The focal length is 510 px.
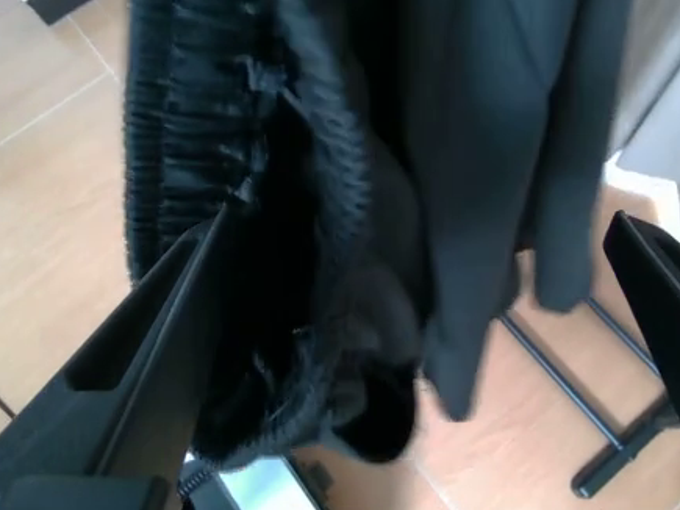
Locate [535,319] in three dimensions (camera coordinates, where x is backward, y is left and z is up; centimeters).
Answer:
(-105.5, -41.8, -13.9)

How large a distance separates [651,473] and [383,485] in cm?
52.0

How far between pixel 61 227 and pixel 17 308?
0.199 meters

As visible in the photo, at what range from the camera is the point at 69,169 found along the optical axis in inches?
50.25

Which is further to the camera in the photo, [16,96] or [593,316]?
[16,96]

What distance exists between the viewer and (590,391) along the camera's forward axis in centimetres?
99.0

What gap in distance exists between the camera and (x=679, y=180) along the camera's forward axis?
1.065 m

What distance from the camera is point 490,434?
3.295 ft

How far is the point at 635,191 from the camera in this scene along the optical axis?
109.9 centimetres

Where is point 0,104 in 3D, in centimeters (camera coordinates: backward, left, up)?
(-135.6, 85.2, 38.2)

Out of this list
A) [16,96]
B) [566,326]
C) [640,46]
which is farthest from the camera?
[16,96]

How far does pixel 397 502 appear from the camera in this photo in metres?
0.995

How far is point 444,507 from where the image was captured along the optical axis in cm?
97.8

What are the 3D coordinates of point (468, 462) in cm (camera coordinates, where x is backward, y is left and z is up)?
(-99.6, -25.7, -41.5)

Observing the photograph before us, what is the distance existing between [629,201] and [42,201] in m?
1.357

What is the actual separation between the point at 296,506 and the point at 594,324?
0.695 metres

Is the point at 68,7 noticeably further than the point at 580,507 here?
Yes

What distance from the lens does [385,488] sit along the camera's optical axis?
1008mm

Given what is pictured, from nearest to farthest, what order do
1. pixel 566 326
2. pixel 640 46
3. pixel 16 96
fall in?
pixel 640 46 → pixel 566 326 → pixel 16 96

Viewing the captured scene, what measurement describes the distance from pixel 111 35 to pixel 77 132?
299 mm

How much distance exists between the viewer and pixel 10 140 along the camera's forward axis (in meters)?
1.317

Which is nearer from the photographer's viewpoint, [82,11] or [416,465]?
[416,465]

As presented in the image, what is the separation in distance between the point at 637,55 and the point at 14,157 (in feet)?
4.608
